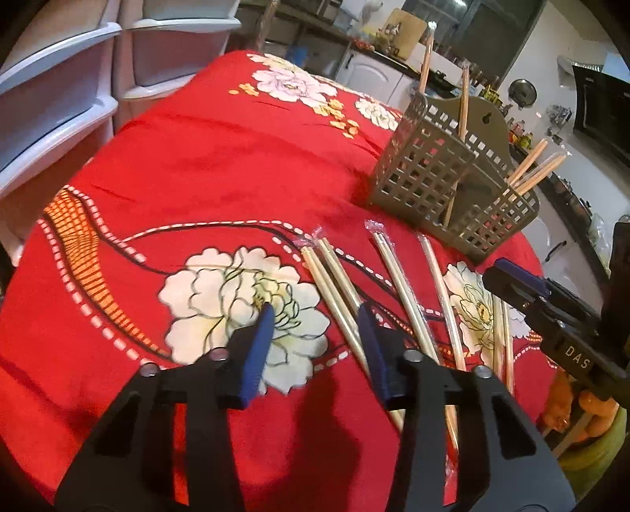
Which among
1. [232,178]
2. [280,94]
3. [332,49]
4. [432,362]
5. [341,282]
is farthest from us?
[332,49]

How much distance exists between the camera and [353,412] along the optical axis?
0.114 m

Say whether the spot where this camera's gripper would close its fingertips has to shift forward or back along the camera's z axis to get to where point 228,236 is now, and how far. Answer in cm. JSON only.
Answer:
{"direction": "forward", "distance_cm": 2.2}

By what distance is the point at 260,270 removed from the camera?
0.148 metres

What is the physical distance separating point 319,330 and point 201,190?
13.2 centimetres

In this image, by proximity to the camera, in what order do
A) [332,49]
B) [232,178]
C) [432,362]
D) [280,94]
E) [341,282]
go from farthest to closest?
[332,49] > [280,94] > [232,178] > [341,282] > [432,362]

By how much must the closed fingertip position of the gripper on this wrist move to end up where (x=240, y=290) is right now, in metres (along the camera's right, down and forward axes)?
(-0.042, -0.012, 0.005)

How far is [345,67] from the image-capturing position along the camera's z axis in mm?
1358

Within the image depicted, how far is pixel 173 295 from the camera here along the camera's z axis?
0.116m

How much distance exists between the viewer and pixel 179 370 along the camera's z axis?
0.068m

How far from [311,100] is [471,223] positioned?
1.038 ft

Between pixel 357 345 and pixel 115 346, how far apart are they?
0.141 meters

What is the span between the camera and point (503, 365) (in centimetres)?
17.4

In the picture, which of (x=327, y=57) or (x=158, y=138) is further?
(x=327, y=57)

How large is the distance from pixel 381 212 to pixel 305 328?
5.69 inches

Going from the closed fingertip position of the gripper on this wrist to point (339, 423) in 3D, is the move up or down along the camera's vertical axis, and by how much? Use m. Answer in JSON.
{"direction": "down", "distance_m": 0.059}

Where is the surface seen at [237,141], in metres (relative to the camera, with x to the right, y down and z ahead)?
(-0.077, -0.110, 0.217)

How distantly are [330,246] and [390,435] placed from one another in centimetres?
13.9

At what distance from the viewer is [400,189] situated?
0.218 metres

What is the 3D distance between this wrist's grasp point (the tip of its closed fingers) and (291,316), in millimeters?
16

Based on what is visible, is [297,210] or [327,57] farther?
[327,57]

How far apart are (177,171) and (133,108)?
41.7cm

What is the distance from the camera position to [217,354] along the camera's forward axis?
3.02 inches

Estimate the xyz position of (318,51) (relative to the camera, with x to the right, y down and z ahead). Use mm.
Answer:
(31, -1436, 1313)

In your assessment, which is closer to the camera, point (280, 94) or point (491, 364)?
point (491, 364)

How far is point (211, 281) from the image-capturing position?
131 mm

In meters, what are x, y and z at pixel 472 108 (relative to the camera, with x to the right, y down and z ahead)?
(0.173, -0.156, 0.189)
